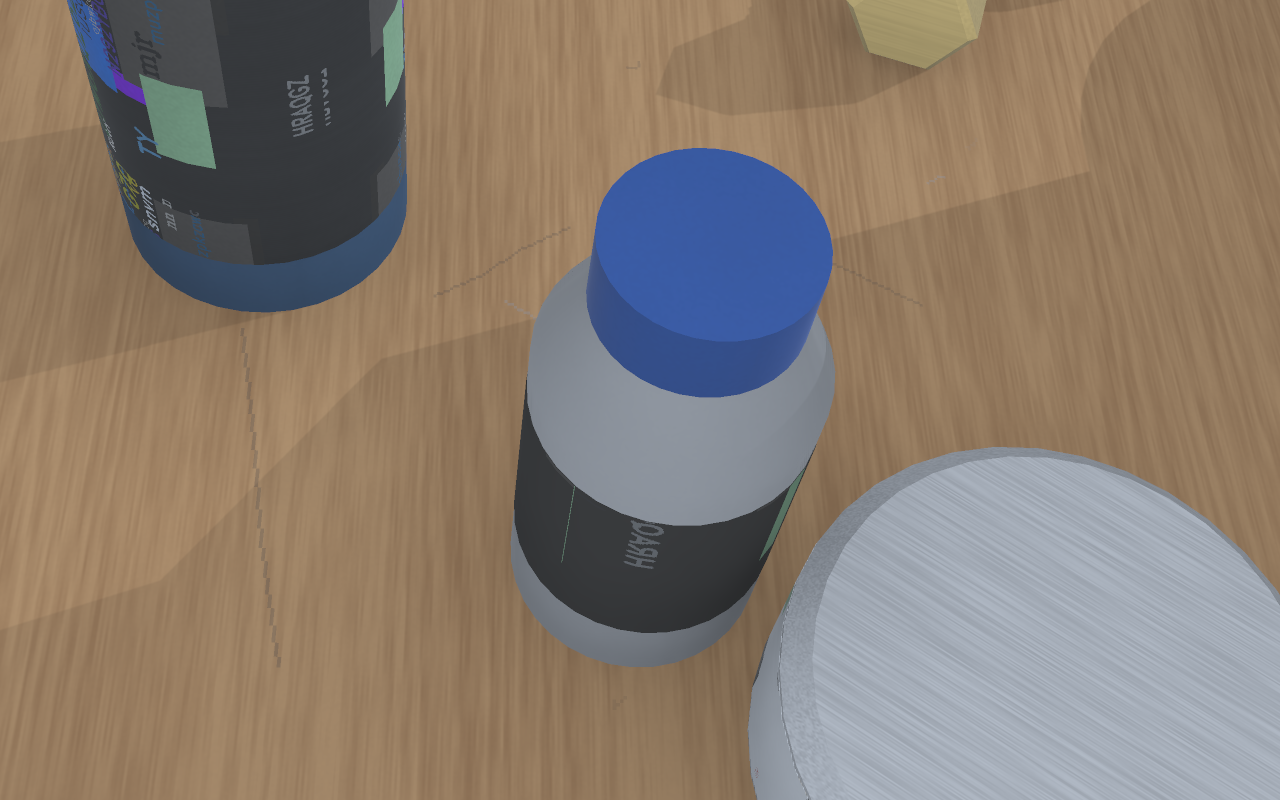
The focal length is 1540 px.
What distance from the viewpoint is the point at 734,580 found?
0.775 ft

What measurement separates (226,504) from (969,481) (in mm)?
124

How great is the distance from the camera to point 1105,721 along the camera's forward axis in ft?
0.733

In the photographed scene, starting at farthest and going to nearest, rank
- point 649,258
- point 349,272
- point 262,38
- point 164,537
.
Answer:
point 349,272
point 164,537
point 262,38
point 649,258

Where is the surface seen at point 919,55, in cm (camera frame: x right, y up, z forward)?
(6.0, 7.4, 33.1)

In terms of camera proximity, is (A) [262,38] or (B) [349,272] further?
(B) [349,272]

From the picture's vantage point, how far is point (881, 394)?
0.291m

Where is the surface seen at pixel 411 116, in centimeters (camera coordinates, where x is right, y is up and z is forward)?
(-4.6, 5.8, 31.3)

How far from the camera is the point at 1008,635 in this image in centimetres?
22.9

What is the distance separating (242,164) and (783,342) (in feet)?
0.345

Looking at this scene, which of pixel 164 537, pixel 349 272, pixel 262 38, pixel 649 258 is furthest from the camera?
pixel 349 272

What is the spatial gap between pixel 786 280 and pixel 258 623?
0.115 meters

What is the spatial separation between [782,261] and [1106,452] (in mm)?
124

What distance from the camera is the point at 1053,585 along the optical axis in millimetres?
234

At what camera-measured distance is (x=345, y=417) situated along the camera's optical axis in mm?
275

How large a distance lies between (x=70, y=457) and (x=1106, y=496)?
0.173 meters

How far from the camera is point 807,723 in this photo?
220mm

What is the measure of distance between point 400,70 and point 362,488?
0.237 feet

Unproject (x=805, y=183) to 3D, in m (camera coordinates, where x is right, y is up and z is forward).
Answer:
(0.034, 0.044, 0.315)

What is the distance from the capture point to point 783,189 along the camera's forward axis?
0.648 feet

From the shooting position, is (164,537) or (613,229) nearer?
(613,229)

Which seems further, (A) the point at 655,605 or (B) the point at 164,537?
(B) the point at 164,537

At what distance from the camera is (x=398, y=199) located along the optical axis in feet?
0.942
